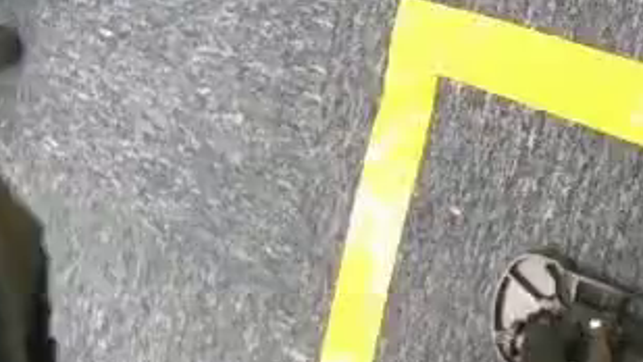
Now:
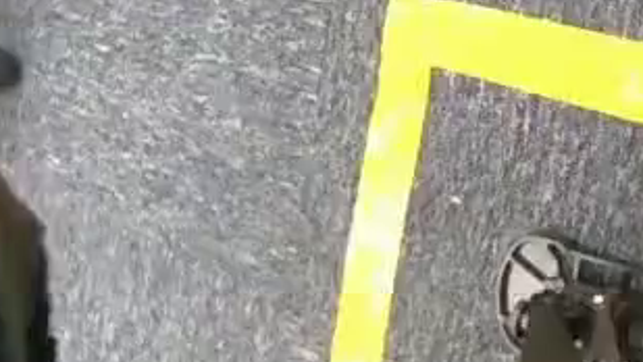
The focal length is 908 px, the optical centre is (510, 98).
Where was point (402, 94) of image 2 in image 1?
[407, 101]
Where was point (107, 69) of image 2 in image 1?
[109, 55]
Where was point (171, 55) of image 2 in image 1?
[175, 45]
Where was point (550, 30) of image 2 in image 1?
[560, 47]
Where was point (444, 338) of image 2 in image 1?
[435, 349]
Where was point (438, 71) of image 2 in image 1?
[444, 80]
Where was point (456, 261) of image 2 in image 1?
[452, 272]
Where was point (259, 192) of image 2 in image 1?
[256, 189]
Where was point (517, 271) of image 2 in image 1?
[513, 288]
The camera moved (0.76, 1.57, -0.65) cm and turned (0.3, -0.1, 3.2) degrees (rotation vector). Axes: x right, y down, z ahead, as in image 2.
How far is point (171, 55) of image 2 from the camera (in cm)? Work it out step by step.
In image 1: (175, 45)
Lens distortion: small
Corrected for the turn = (175, 45) rotated by (-0.3, 0.1, -3.2) degrees = (175, 69)
Disparity in y = 69 − 55 = 14 px
Pixels from centre = 69 − 98 = -29 px
Depth = (focal length × move down − pixels from centre × move ahead) / disparity = (908 × 1.57 − (-29) × (-0.65)) / 14 = (1425.56 − 18.85) / 14 = 1406.71 / 14 = 100.5 cm
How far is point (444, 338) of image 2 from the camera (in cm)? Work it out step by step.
In image 1: (435, 349)
Lens distortion: small
Corrected for the turn = (435, 349) rotated by (-0.3, 0.1, -3.2) degrees = (451, 358)
Disparity in y = 358 − 338 = 20 px
Pixels from centre = 358 − 98 = 260 px
Depth = (focal length × move down − pixels from centre × move ahead) / disparity = (908 × 1.57 − 260 × (-0.65)) / 20 = (1425.56 − (-169)) / 20 = 1594.56 / 20 = 79.7 cm
